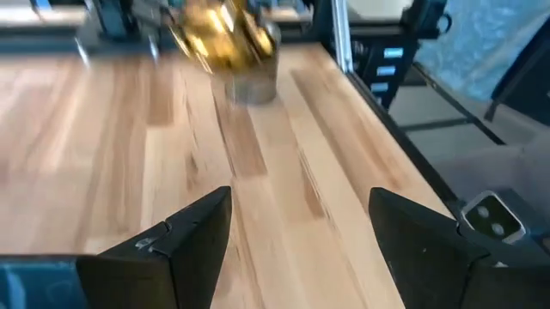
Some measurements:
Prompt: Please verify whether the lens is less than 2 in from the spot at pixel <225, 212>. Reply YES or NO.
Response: NO

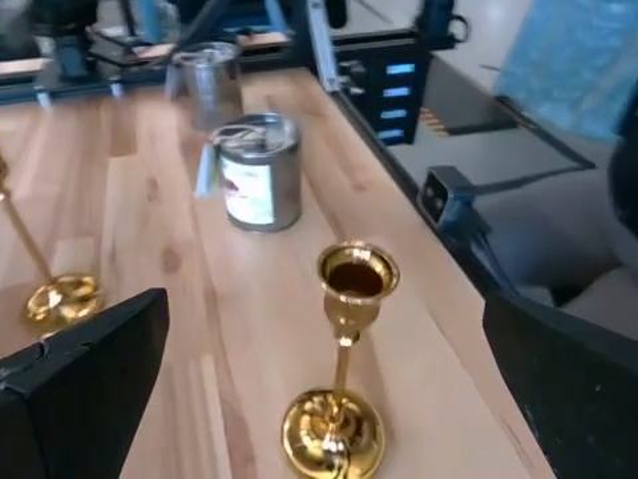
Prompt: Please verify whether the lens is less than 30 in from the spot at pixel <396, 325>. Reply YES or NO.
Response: YES

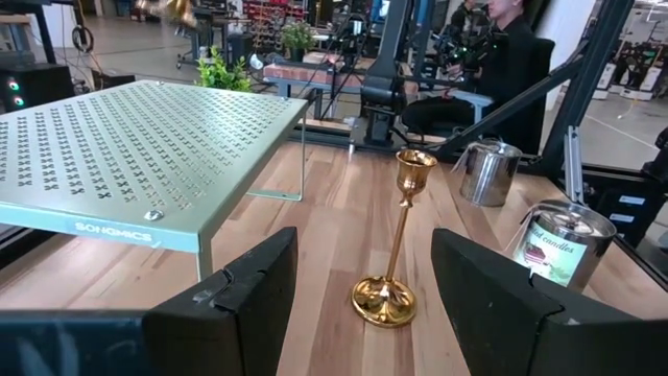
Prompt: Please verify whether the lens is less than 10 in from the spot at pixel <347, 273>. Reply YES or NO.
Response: NO

